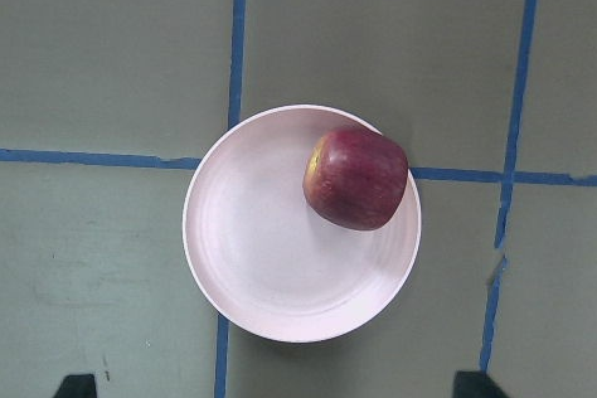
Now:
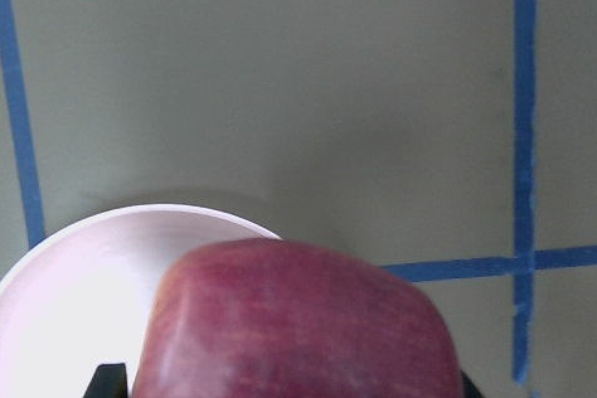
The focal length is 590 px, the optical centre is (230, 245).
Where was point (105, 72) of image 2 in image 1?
[294, 30]
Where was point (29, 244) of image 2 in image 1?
[228, 125]
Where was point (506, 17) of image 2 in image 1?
[518, 37]
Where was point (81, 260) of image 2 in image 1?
[263, 136]
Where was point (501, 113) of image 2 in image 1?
[508, 90]
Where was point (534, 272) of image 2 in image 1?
[513, 183]
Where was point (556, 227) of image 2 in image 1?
[528, 158]
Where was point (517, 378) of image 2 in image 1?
[495, 245]
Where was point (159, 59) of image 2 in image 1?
[326, 28]
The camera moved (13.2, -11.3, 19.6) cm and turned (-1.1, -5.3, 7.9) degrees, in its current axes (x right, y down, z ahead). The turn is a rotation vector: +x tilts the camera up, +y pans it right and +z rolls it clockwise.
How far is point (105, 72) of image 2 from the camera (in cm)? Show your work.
Match in image 1: (294, 30)
Lens distortion: small
Without the rotation = (294, 30) rotated by (1.1, 5.3, -7.9) degrees = (319, 4)
Parallax in x = 319 - 105 = 214 px
Pixels from centre = 319 - 230 = 89 px
Depth = (focal length * move right - pixels from centre * move ahead) / parallax = (590 * 13.2 - 89 * 19.6) / 214 = (7788 - 1744.4) / 214 = 6043.6 / 214 = 28.2 cm
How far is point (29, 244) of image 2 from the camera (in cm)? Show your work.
Match in image 1: (228, 125)
Lens distortion: small
Without the rotation = (228, 125) rotated by (1.1, 5.3, -7.9) degrees = (265, 110)
Parallax in x = 265 - 29 = 236 px
Pixels from centre = 265 - 230 = 35 px
Depth = (focal length * move right - pixels from centre * move ahead) / parallax = (590 * 13.2 - 35 * 19.6) / 236 = (7788 - 686) / 236 = 7102 / 236 = 30.1 cm
